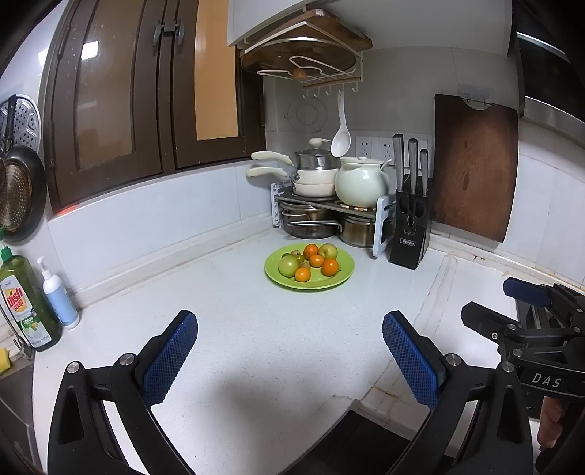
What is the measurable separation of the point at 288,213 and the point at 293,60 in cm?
47.0

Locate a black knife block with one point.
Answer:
(409, 223)

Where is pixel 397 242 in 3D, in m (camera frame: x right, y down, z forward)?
(0.282, -0.014, 0.541)

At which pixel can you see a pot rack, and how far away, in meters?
[321, 205], 0.643 meters

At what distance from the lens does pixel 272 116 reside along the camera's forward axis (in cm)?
72.4

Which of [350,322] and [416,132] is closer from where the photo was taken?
[350,322]

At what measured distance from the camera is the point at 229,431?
0.208 m

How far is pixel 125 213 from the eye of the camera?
1.527ft

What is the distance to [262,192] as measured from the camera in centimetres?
77.5

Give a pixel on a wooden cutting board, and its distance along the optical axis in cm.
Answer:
(475, 168), 43.6 cm

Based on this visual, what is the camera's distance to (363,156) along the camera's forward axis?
702 mm

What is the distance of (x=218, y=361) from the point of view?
1.038 feet

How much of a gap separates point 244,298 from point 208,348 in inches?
5.88

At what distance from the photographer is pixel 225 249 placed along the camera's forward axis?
696 mm

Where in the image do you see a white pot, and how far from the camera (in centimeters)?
(360, 181), 53.7 centimeters

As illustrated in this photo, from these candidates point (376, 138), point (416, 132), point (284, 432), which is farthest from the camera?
point (376, 138)

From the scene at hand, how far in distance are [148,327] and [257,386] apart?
0.867ft

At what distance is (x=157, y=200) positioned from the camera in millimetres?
522

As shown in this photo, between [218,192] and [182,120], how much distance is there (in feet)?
0.867

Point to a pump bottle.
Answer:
(58, 296)

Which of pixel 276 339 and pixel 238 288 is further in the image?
pixel 238 288

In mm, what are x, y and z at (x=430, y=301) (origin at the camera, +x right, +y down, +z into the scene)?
(304, 115, 412)

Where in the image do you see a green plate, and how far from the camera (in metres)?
[343, 276], 0.493 metres
